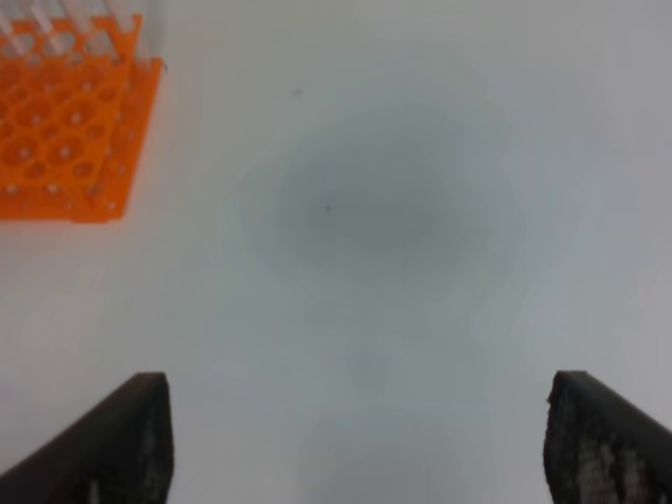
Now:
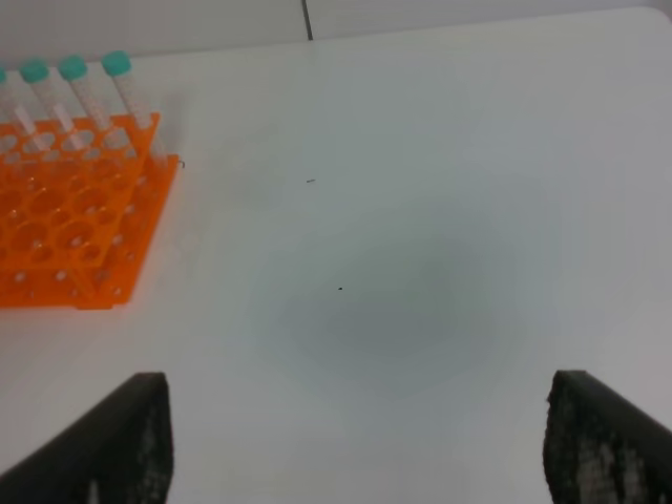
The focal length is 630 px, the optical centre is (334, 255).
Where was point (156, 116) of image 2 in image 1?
[139, 18]
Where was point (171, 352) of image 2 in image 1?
[169, 266]
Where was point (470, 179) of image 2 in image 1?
[462, 90]
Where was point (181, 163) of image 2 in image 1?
[164, 66]
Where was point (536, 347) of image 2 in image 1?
[516, 265]
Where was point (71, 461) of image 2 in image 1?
on the gripper
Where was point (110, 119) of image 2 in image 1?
[91, 20]
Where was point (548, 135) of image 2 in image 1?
[542, 44]
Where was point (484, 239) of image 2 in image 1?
[473, 156]
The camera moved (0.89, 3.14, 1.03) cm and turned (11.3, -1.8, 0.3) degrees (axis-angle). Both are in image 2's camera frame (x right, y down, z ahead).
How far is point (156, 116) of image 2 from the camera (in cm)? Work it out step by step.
Match in image 1: (139, 18)
Lens distortion: small
With the camera's turn undone = (139, 18) rotated by (-11.3, 1.8, -0.3) degrees = (169, 154)
Shift in y = 154 - 116 = 38 px
Pixels from centre = 154 - 255 = -101 px
Depth = (focal length × move down - pixels from centre × move ahead) / shift = (630 × 3.14 - (-101) × 1.03) / 38 = (1978.2 - (-104.03)) / 38 = 2082.23 / 38 = 54.8 cm
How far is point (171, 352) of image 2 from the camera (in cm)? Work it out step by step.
Match in image 1: (169, 266)
Lens distortion: small
With the camera's turn undone = (169, 266) rotated by (-11.3, 1.8, -0.3) degrees = (187, 393)
Shift in y = 393 - 352 = 41 px
Pixels from centre = 393 - 255 = 138 px
Depth = (focal length × move down - pixels from centre × move ahead) / shift = (630 × 3.14 - 138 × 1.03) / 41 = (1978.2 - 142.14) / 41 = 1836.06 / 41 = 44.8 cm
